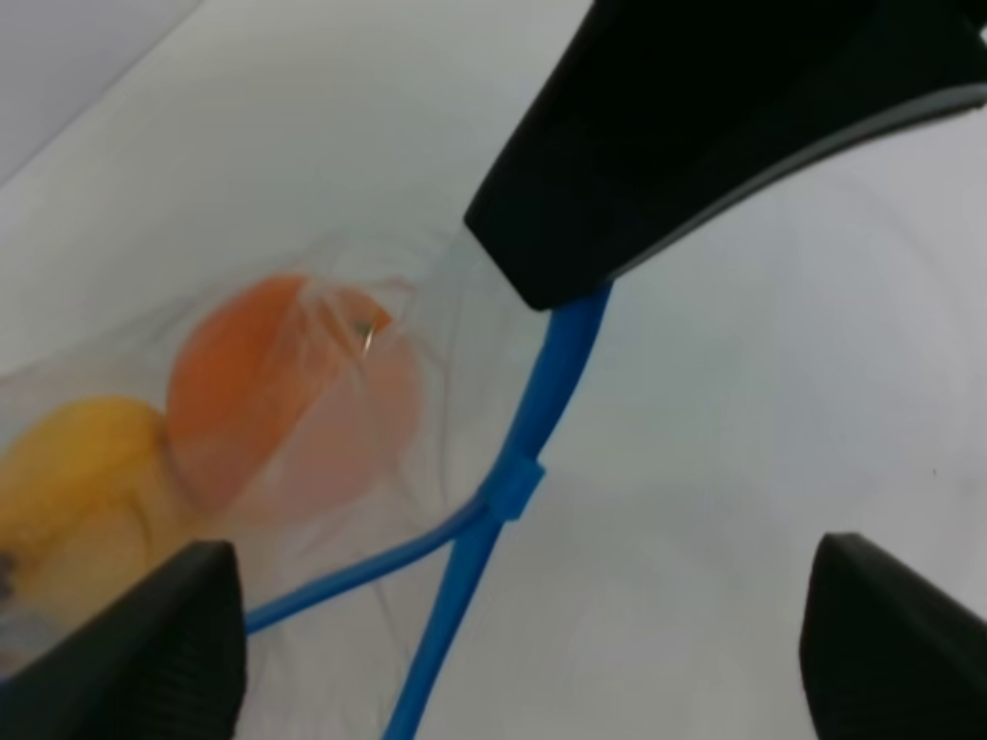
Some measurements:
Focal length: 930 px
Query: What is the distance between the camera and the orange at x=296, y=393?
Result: It's roughly 35.9 cm from the lens.
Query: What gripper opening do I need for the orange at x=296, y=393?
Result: Around 9.5 cm across.
